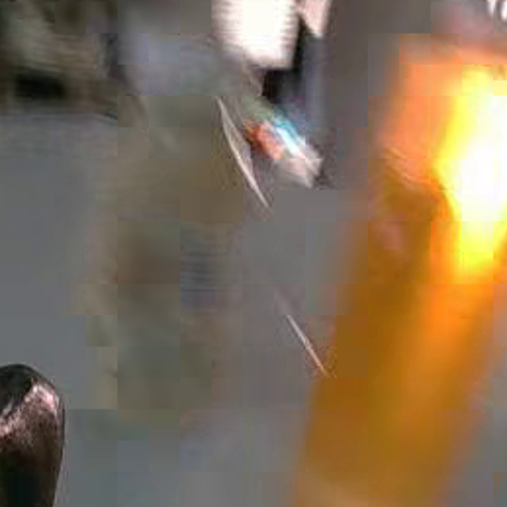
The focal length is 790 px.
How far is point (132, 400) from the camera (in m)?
0.298
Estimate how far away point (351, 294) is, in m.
0.245
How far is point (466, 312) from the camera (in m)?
0.225
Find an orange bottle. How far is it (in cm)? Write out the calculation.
Position in the image: (410, 298)
Endpoints: (344, 280), (500, 319)
Apparent size = sqrt((500 - 344)**2 + (319 - 280)**2) = 161 px
True size ~ 4.8 cm
Distance from the camera = focal length * true size / apparent size = 790 * 4.8 / 161 = 23.6 cm
